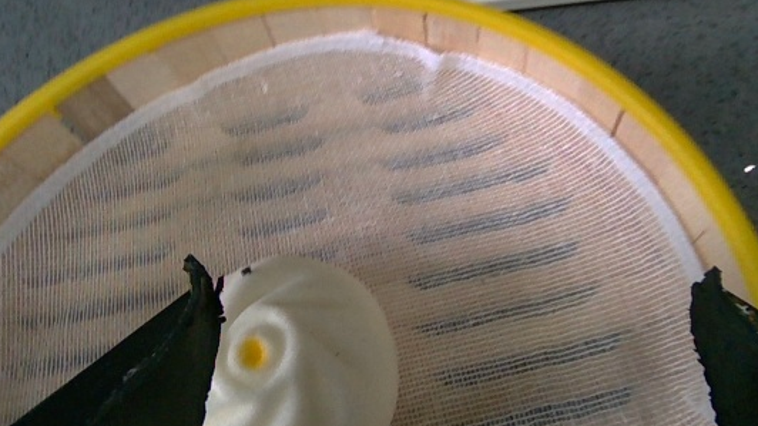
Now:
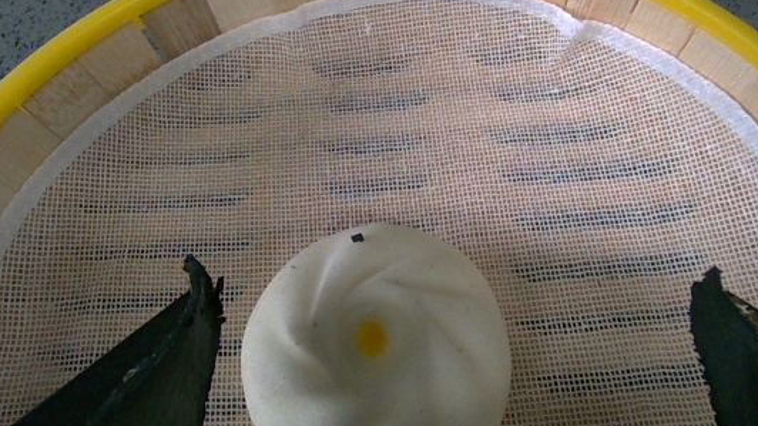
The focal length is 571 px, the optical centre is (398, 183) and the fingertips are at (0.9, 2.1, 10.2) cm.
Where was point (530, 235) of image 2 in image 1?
[420, 248]
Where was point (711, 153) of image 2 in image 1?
[567, 152]
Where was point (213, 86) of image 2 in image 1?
[134, 157]
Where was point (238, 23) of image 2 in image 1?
[147, 100]
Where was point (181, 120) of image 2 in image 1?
[109, 192]
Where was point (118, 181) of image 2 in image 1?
[56, 255]
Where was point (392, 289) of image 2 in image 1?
[271, 310]
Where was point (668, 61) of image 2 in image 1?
[517, 78]
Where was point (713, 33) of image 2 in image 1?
[541, 49]
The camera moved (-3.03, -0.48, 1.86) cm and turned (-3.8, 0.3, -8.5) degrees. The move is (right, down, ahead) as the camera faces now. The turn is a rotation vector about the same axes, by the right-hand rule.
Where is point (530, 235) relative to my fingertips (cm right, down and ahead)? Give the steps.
Same point in image 1: (420, 248)
Lens distortion: small
Corrected for the turn = (420, 248) rotated by (3.8, -0.3, 8.5) degrees = (410, 212)
Parallax in x = 410 − 530 = -120 px
Pixels from centre = 410 − 398 = 12 px
Depth = (focal length × move right − pixels from centre × move ahead) ÷ parallax = (571 × (-3.03) − 12 × 1.86) ÷ (-120) = (-1730.13 − 22.32) ÷ (-120) = -1752.45 ÷ (-120) = 14.6 cm
Right of the camera = (x − centre x) × depth ÷ focal length = (530 − 398) × 14.6 ÷ 571 = 3.4 cm
Down from the camera = (y − centre y) × depth ÷ focal length = (235 − 183) × 14.6 ÷ 571 = 1.3 cm
From the fingertips = (right, down, depth) − fingertips = (3.4, 1.3, 14.6) − (0.9, 2.1, 10.2) = (2.5, -0.8, 4.4) cm
Between the fingers? no
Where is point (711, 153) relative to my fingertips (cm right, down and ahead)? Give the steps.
Same point in image 1: (567, 152)
Lens distortion: small
Corrected for the turn = (567, 152) rotated by (3.8, -0.3, 8.5) degrees = (570, 139)
Parallax in x = 570 − 711 = -141 px
Pixels from centre = 570 − 398 = 172 px
Depth = (focal length × move right − pixels from centre × move ahead) ÷ parallax = (571 × (-3.03) − 172 × 1.86) ÷ (-141) = (-1730.13 − 319.92) ÷ (-141) = -2050.05 ÷ (-141) = 14.5 cm
Right of the camera = (x − centre x) × depth ÷ focal length = (711 − 398) × 14.5 ÷ 571 = 7.9 cm
Down from the camera = (y − centre y) × depth ÷ focal length = (153 − 183) × 14.5 ÷ 571 = -0.8 cm
From the fingertips = (right, down, depth) − fingertips = (7.9, -0.8, 14.5) − (0.9, 2.1, 10.2) = (7.0, -2.9, 4.3) cm
Between the fingers? no
